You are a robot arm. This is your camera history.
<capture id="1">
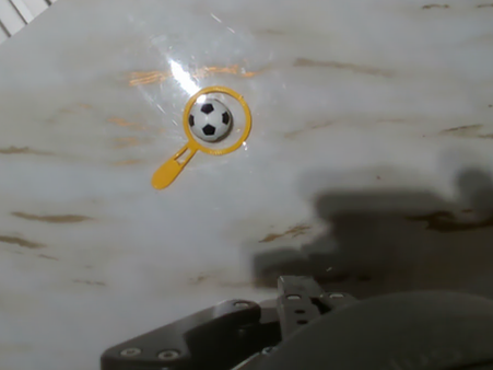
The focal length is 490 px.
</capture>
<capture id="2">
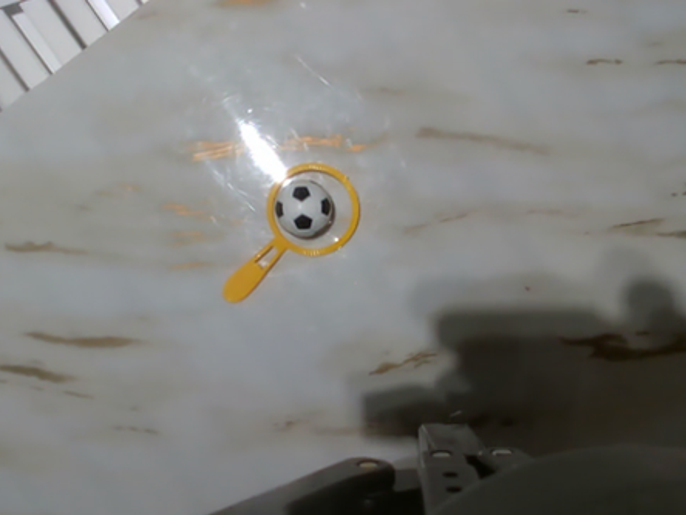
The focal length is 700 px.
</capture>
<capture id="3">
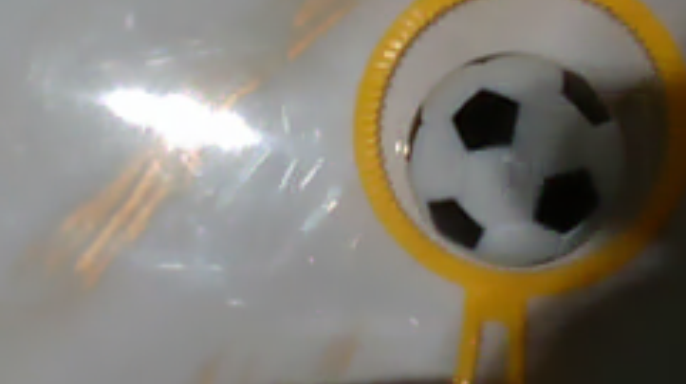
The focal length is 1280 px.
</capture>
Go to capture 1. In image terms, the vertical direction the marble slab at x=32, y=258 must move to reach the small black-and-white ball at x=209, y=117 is up.
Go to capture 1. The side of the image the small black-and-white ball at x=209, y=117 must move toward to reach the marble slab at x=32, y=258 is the left.
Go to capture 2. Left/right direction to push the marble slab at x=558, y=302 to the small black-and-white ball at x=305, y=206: left.
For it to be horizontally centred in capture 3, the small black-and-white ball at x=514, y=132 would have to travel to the left.
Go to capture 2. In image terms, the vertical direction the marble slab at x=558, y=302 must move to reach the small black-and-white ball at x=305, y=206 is up.
